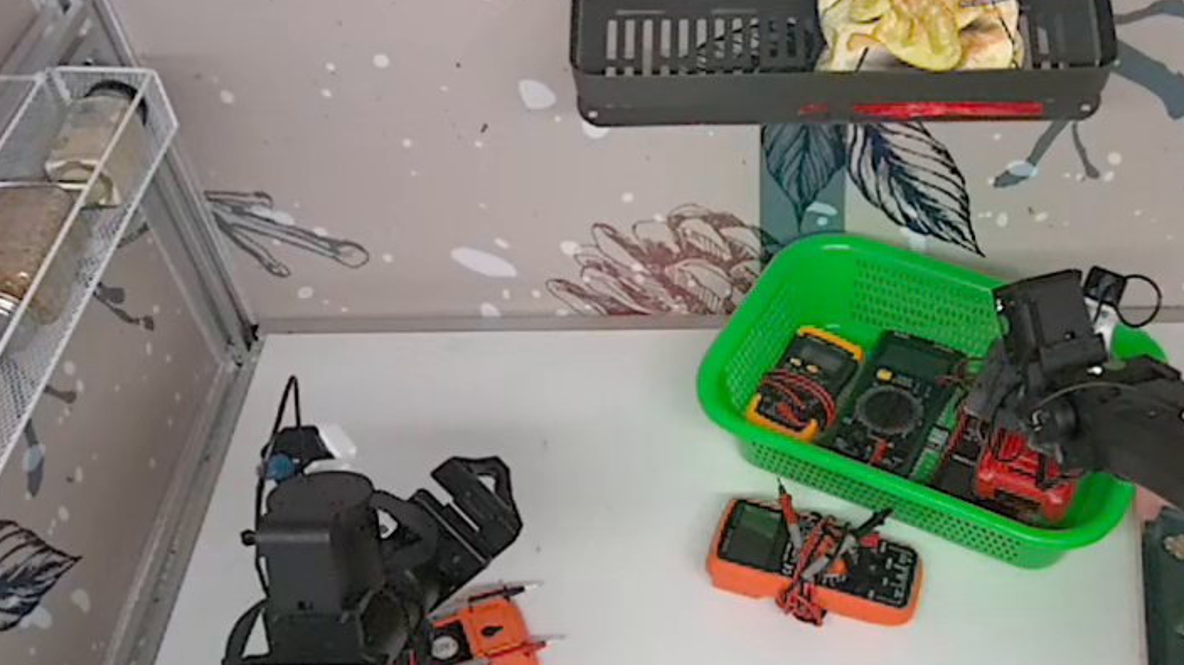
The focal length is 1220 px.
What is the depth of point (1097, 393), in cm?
78.6
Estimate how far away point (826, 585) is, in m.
0.98
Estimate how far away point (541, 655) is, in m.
0.98
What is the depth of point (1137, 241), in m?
1.23
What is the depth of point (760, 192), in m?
1.18
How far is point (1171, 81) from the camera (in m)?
1.11
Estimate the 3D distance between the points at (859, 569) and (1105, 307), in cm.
28.7
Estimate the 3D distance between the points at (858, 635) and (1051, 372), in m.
0.27
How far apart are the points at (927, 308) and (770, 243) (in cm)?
17.4
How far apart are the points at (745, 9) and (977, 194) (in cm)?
33.4
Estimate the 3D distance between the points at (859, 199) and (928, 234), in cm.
8.5
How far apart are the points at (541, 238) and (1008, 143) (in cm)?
46.3
